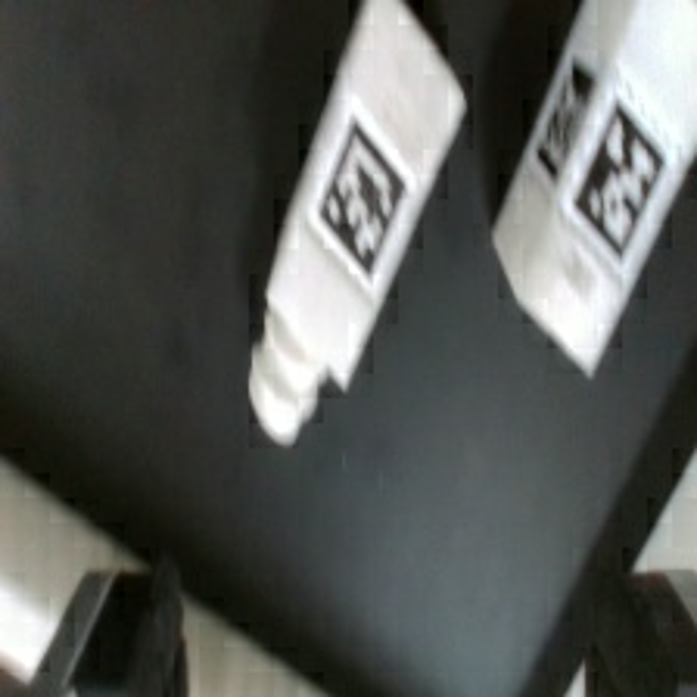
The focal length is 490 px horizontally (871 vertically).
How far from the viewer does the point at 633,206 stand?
14.6 centimetres

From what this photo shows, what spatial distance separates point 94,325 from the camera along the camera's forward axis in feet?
0.616

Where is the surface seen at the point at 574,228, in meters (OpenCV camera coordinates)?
(0.066, -0.019, 0.147)

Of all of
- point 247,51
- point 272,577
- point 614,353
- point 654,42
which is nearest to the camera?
point 654,42

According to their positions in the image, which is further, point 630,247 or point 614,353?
point 614,353

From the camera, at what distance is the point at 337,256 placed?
0.150m

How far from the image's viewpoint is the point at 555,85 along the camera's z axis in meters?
0.165

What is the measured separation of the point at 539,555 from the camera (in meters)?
0.214

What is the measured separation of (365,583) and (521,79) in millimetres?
131

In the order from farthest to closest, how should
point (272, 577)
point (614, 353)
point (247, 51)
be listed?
point (272, 577)
point (614, 353)
point (247, 51)

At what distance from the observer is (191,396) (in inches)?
7.68

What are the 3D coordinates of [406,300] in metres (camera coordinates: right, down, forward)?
(0.020, -0.009, 0.186)

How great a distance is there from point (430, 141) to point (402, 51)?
0.016 m

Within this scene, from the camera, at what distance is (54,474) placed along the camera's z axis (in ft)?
0.666

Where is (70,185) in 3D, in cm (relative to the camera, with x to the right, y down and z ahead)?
(-10.0, -3.1, 17.5)

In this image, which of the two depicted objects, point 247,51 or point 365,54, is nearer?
point 365,54

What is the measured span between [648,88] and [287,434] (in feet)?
0.409

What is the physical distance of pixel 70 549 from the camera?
0.642 ft

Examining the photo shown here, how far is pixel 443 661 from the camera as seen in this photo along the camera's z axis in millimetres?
228

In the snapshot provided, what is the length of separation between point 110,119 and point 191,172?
0.028 m

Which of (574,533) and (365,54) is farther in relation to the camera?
(574,533)

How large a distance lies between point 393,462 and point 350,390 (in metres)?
0.026
